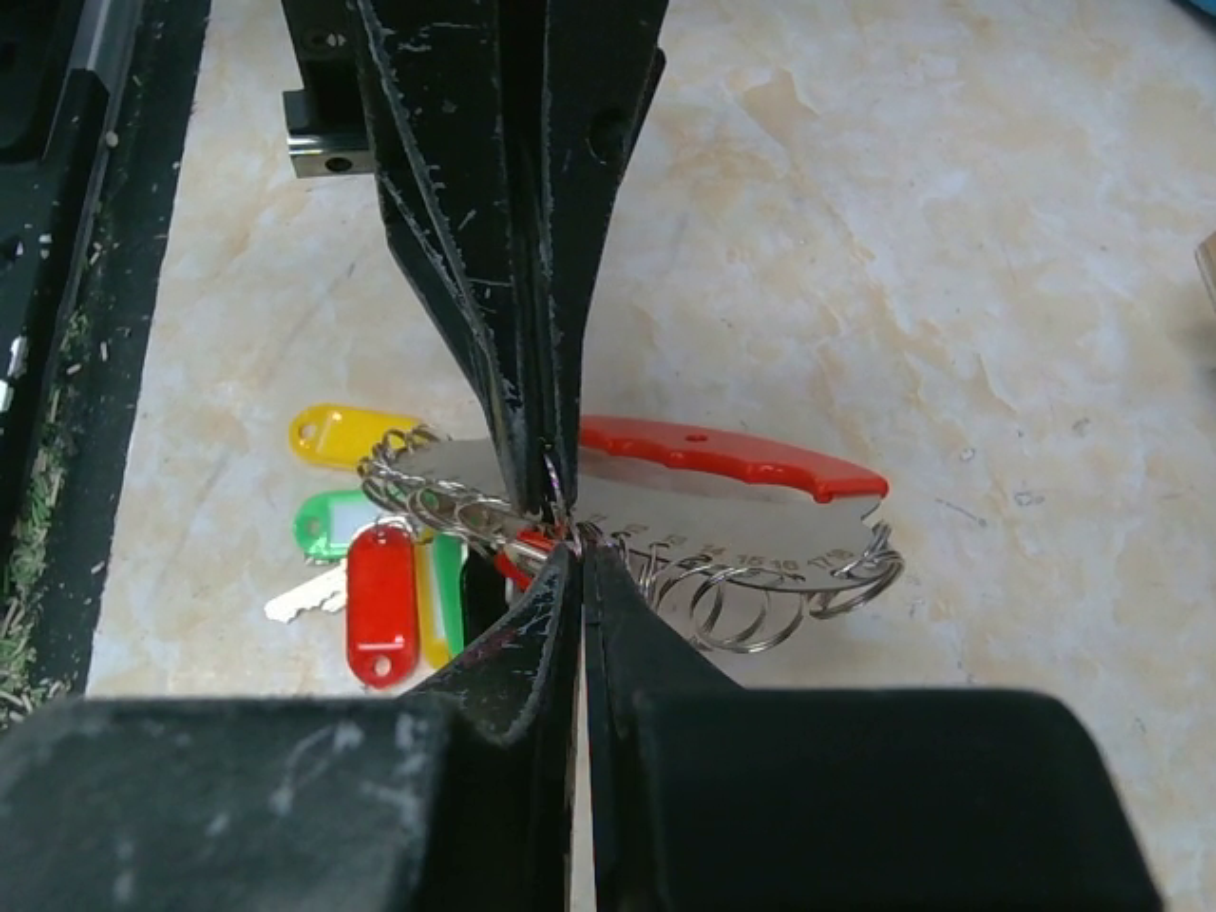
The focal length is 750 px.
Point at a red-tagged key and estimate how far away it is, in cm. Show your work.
Location: (382, 599)
Opposite edges: (346, 607), (416, 604)
Span in the image = sqrt((416 - 346)^2 + (607 - 604)^2) = 70 px
Physical span: about 2.1 cm
Depth = focal length * physical span / span in the image = 750 * 2.1 / 70 = 22.5 cm
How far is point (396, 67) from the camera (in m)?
0.108
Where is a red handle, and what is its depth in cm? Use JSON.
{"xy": [690, 447], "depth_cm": 20.8}
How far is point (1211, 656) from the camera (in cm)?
24.3
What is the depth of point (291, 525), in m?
0.244
